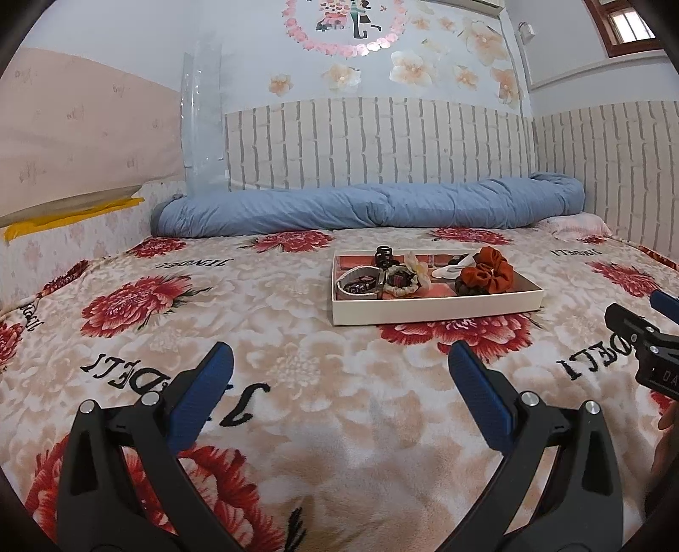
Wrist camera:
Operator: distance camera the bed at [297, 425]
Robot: 7.3 inches.
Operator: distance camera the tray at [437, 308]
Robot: 12.7 inches.
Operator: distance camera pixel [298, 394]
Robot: 8.7 inches.
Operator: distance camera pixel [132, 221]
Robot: 32.1 inches.
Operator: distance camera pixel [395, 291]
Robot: 15.7 inches.
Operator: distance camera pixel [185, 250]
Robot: 32.0 inches.
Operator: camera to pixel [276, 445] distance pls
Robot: 6.5 inches.
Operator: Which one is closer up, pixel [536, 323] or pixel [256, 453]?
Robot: Pixel [256, 453].
